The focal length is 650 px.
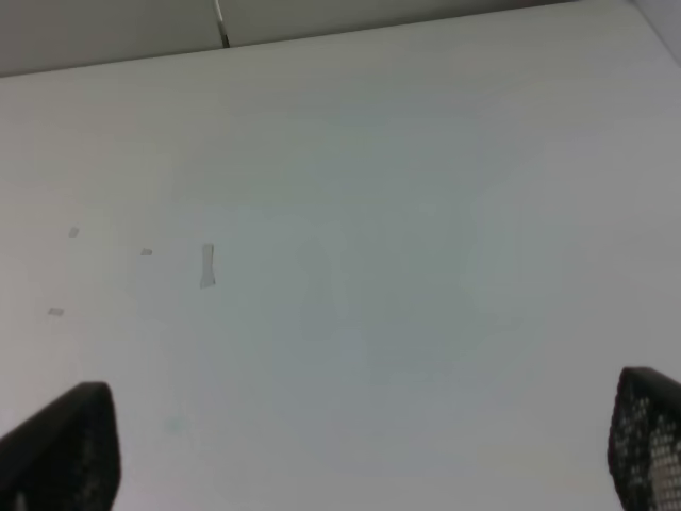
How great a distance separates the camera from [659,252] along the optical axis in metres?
0.46

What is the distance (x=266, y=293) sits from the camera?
0.46m

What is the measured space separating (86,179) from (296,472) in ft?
1.04

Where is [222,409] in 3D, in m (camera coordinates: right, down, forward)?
(-0.075, 0.096, 0.407)

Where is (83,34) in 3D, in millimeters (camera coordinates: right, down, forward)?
(-247, -211, 623)

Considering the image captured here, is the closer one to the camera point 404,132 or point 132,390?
point 132,390

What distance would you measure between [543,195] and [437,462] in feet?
0.77

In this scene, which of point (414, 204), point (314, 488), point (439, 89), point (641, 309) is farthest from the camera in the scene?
point (439, 89)

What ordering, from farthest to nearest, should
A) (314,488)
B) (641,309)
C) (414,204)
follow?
(414,204) > (641,309) > (314,488)

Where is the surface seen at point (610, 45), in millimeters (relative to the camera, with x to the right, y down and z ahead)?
(254, -201, 623)

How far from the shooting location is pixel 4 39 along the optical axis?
617 millimetres

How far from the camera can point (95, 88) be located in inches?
24.81

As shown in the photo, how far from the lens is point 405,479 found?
37.2 cm

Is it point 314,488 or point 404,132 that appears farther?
point 404,132

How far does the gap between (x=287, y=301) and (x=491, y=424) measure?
15.9 cm

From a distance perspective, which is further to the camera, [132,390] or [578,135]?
[578,135]

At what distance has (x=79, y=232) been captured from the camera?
0.51 m

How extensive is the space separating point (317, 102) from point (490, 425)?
0.34 m

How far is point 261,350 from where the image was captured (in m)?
0.43

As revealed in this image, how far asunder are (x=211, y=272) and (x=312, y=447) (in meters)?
0.16

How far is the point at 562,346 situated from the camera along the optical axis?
0.42m

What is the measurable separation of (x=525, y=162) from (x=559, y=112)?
72 millimetres

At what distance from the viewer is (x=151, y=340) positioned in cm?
44.4
